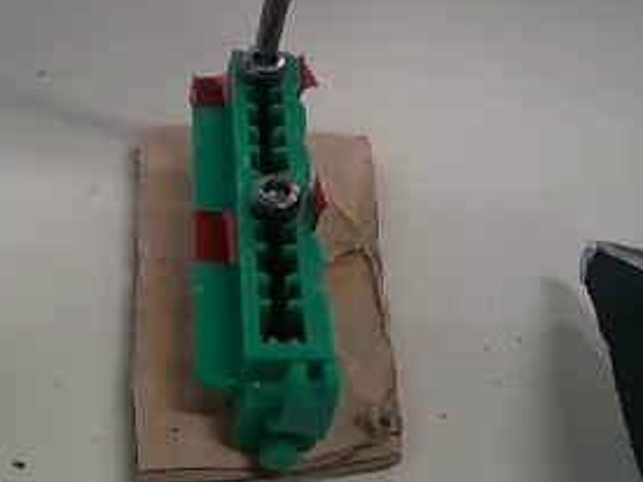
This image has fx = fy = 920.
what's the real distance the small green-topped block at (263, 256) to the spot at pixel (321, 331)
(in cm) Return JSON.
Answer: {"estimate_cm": 1.1}
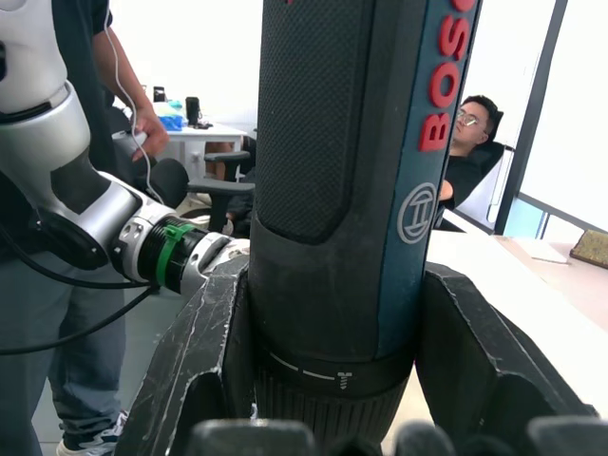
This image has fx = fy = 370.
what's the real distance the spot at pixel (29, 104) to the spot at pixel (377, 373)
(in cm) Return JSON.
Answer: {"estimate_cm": 25.9}
